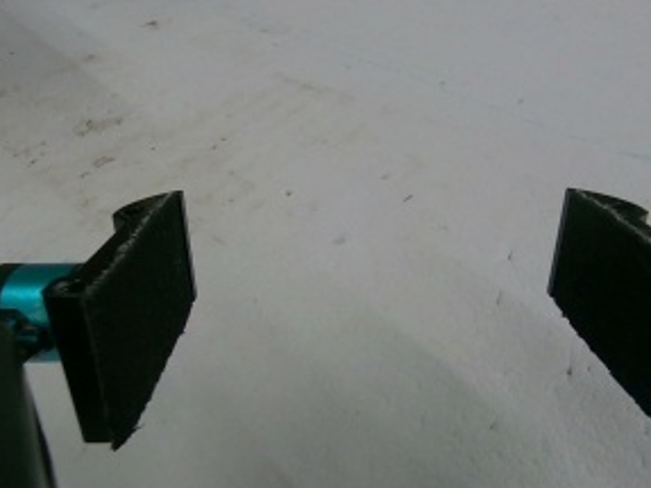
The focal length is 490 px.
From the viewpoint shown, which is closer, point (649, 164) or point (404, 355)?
point (404, 355)

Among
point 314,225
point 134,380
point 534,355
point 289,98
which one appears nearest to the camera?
point 134,380

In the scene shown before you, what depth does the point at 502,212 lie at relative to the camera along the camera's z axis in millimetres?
175

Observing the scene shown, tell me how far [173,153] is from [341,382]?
0.128 metres

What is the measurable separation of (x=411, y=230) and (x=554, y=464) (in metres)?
0.083

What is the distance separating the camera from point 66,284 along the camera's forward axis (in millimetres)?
70

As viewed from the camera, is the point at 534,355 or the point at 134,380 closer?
the point at 134,380

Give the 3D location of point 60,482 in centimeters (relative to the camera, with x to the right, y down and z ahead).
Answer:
(-6.3, 5.7, 11.7)

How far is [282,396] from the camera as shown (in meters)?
0.130

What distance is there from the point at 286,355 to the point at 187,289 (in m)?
0.043

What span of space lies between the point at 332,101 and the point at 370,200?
0.240ft

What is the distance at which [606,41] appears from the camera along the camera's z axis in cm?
26.2

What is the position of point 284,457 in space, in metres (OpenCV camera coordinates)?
(-0.010, 0.052, 0.119)

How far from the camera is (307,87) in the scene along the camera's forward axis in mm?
243

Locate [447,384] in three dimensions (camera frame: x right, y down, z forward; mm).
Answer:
(33, 37, 130)

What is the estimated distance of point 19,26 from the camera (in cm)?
31.4

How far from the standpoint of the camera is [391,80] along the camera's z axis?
0.244m

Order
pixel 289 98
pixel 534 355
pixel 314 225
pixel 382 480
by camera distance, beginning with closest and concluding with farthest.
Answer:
pixel 382 480, pixel 534 355, pixel 314 225, pixel 289 98

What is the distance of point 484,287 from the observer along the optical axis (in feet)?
0.499

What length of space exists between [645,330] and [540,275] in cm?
7.8

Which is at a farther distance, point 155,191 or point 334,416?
point 155,191

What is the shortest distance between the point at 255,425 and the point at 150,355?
50mm

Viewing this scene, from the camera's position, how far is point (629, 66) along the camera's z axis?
0.242 meters
